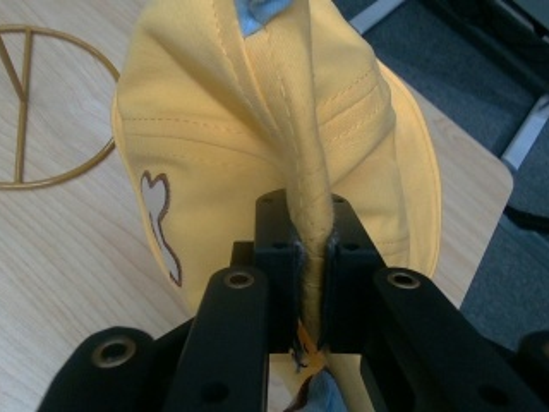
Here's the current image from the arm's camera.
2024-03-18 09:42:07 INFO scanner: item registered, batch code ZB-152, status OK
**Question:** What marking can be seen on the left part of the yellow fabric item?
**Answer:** It has a white shape with a brown outline.

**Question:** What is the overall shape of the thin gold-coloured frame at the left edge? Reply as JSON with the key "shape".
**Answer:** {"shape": "round"}

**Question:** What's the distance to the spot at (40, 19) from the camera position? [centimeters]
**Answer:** Close to 33.0 cm.

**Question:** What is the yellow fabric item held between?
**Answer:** The black gripper fingers

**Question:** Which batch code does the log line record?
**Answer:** ZB-152

